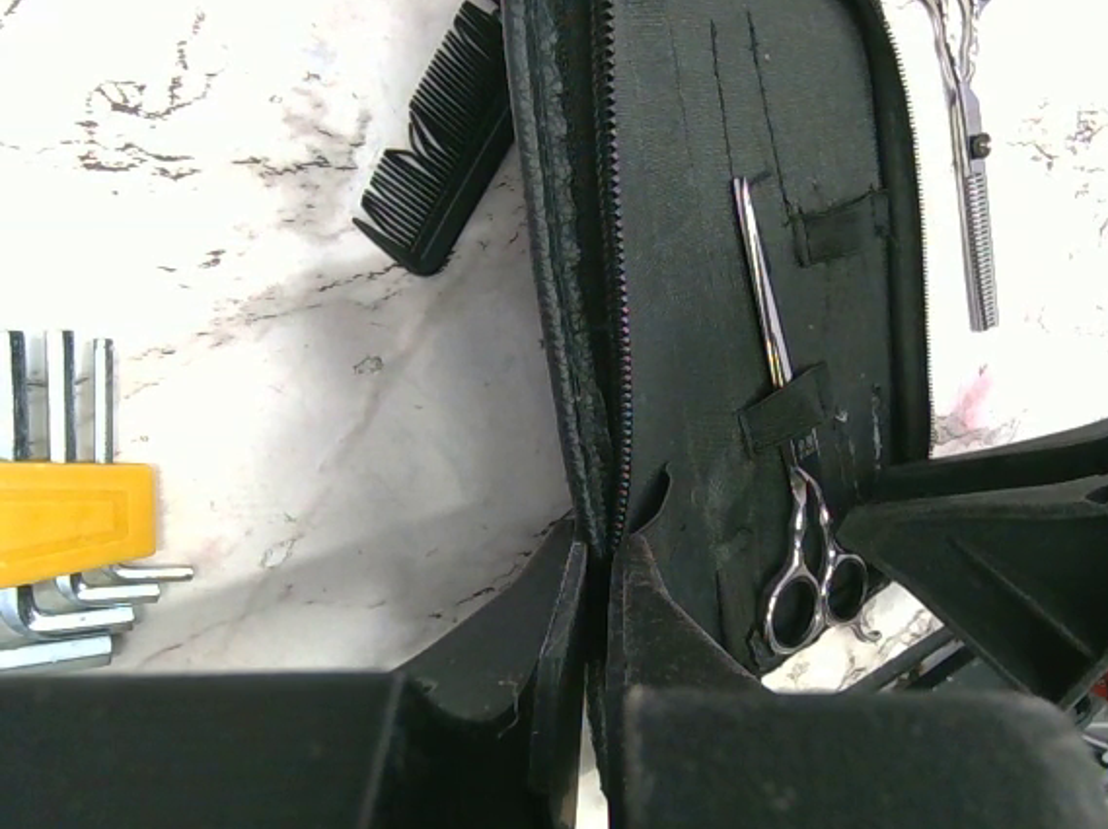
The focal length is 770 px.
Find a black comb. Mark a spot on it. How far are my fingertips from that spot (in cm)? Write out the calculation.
Where the fingertips would meet: pixel (595, 553), depth: about 14.9 cm
Black comb: pixel (425, 189), depth: about 16.4 cm
Ahead = object depth - fingertip depth = 16.4 - 14.9 = 1.5 cm
Right of the fingertips: about -3.8 cm
Down from the fingertips: about -7.7 cm
Straight-line distance = sqrt(ahead^2 + right^2 + down^2) = sqrt(1.5^2 + (-3.8)^2 + (-7.7)^2) = 8.7 cm
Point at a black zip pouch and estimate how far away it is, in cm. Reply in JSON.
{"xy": [655, 88], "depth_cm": 18.7}
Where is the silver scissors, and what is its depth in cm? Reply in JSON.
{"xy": [842, 569], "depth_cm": 25.6}
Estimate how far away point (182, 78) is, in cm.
13.6
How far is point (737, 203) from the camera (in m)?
0.210
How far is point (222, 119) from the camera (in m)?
0.141
